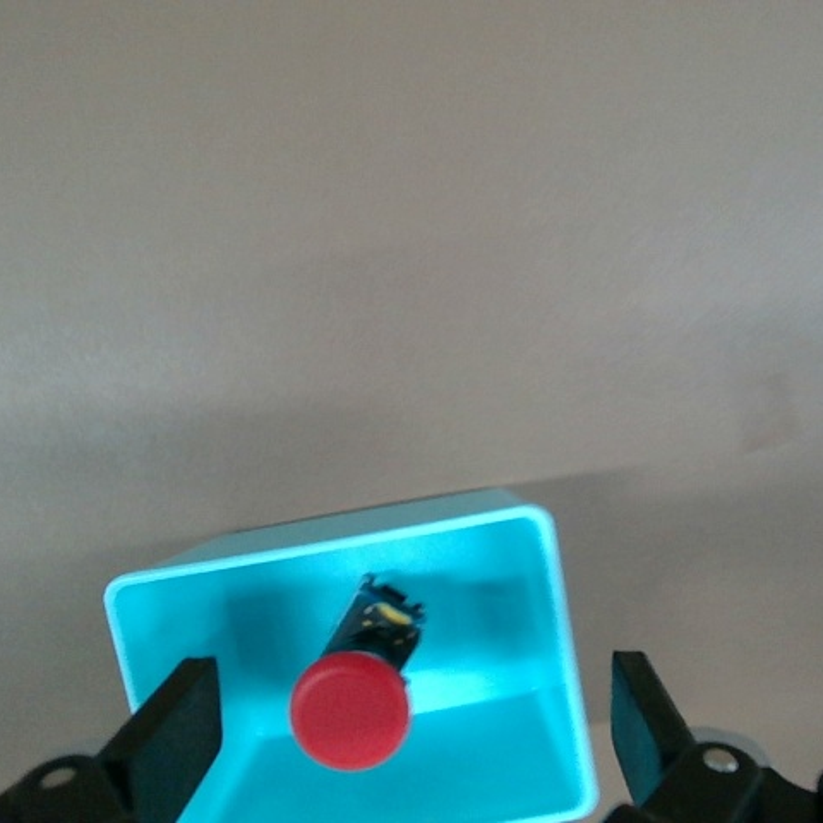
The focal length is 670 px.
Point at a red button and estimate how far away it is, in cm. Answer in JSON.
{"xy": [350, 707], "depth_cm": 20.1}
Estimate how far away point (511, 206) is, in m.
0.262
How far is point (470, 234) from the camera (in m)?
0.263
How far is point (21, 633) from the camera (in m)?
0.276
